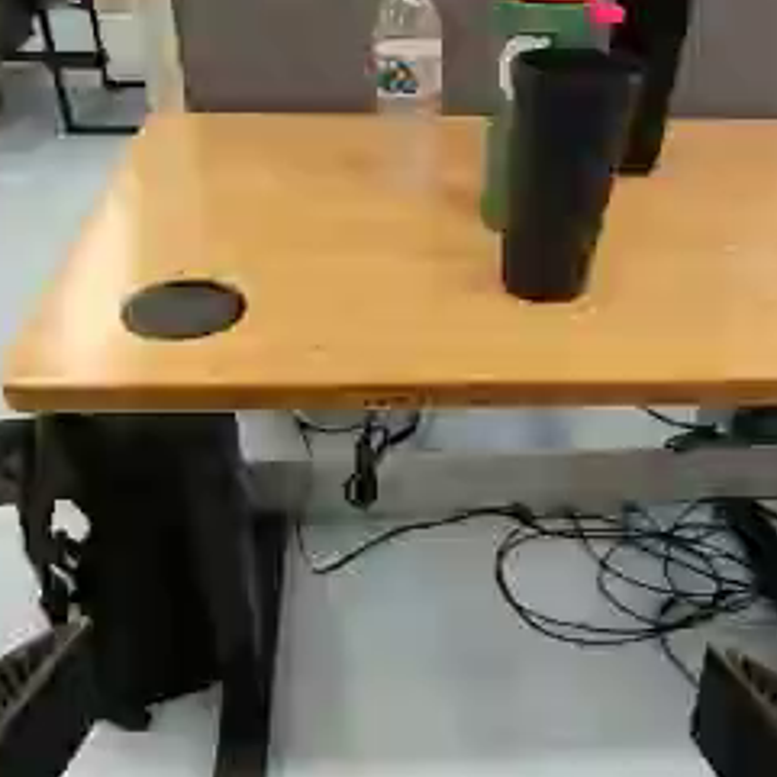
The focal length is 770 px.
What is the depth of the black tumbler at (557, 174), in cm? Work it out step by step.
Real size ≈ 7.4 cm
Edges: (507, 172), (610, 178)
Apparent size = sqrt((610 - 507)^2 + (178 - 172)^2) = 103 px
Depth = focal length * real size / apparent size = 770 * 7.4 / 103 = 55.3 cm
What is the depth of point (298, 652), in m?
1.221
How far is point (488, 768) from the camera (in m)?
1.080
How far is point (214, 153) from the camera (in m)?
0.862
